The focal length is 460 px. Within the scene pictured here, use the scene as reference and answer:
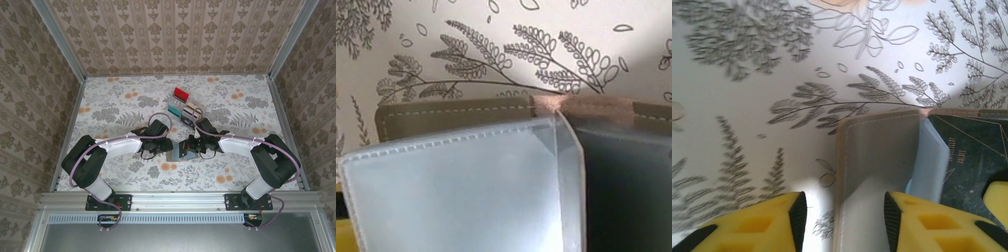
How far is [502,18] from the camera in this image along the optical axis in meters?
0.131

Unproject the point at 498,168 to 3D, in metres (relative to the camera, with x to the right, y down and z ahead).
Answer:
(-0.001, 0.010, 0.108)

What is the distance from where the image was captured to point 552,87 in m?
0.122

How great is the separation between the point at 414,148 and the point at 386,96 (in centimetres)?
8.0

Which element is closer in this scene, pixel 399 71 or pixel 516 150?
pixel 516 150

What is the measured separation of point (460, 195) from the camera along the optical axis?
0.108 meters

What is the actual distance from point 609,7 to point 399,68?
90 mm

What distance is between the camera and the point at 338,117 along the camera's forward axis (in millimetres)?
212

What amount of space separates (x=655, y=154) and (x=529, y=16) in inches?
2.27

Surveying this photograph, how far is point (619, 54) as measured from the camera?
0.105 metres

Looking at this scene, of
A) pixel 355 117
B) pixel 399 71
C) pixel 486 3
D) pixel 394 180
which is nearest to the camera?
pixel 394 180

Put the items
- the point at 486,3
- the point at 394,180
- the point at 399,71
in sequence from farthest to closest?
the point at 399,71 → the point at 486,3 → the point at 394,180

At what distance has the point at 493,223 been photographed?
0.110m

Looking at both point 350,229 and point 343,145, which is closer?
point 350,229

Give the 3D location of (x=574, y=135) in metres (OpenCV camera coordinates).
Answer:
(0.015, 0.002, 0.098)

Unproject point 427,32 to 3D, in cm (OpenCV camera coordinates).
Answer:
(-2.4, -3.0, 15.6)

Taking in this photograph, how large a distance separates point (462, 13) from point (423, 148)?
0.053 metres

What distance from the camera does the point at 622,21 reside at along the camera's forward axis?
103 millimetres

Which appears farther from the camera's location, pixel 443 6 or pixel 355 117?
pixel 355 117

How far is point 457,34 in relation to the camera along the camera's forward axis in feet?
0.478

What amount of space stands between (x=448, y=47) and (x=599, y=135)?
0.231 ft

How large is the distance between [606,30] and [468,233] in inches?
2.26

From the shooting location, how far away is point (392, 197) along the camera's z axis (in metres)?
0.108
